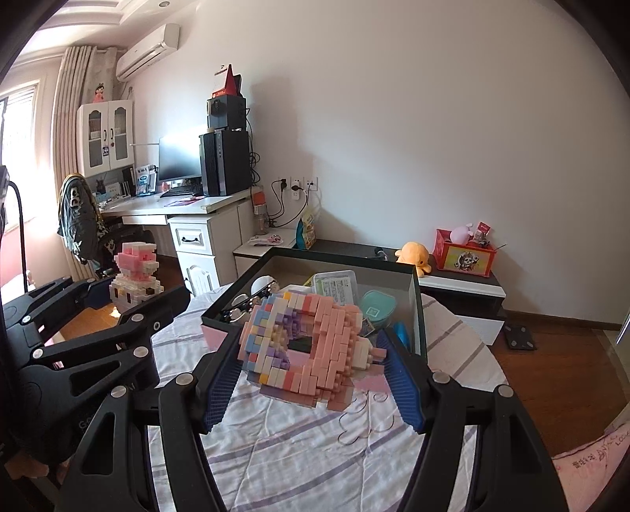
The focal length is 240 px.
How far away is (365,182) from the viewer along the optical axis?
129.6 cm

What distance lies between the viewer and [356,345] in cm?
9.9

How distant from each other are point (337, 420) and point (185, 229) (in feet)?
3.902

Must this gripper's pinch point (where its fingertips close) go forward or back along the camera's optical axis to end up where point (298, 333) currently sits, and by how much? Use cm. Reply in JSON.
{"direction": "back", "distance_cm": 2.0}

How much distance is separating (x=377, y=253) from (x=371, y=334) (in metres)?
1.022

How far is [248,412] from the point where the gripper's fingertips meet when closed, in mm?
172

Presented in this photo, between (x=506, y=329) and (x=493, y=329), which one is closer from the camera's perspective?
(x=493, y=329)

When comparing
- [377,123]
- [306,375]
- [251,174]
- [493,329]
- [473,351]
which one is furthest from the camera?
[251,174]

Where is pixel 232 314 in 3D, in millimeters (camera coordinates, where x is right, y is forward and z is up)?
(-104, 308, -60)

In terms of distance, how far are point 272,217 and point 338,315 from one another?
4.942 feet

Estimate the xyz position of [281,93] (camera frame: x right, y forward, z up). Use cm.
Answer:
(-17.5, 118.0, 107.1)

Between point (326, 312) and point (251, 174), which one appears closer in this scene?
point (326, 312)

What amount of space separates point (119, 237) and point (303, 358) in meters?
1.784

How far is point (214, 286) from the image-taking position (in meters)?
1.254

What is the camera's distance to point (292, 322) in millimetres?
108

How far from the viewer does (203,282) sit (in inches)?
49.84

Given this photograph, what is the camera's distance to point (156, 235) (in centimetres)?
202.6

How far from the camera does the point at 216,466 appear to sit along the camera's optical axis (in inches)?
6.46

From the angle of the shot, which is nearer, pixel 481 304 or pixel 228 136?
pixel 481 304

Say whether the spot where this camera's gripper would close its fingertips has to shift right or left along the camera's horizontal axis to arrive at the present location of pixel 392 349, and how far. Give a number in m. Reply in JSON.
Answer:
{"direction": "right", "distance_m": 0.032}

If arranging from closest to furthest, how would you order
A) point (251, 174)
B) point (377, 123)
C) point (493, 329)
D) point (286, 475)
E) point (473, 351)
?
1. point (286, 475)
2. point (473, 351)
3. point (493, 329)
4. point (377, 123)
5. point (251, 174)

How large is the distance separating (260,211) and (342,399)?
1.454 m

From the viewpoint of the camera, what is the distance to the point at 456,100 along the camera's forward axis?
91.1 cm

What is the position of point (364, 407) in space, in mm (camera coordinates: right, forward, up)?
(60, 235, -153)

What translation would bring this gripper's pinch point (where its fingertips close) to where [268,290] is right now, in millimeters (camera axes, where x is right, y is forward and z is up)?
(-57, 192, 9)

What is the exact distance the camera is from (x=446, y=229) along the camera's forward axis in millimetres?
1250

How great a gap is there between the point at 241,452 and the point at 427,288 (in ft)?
3.503
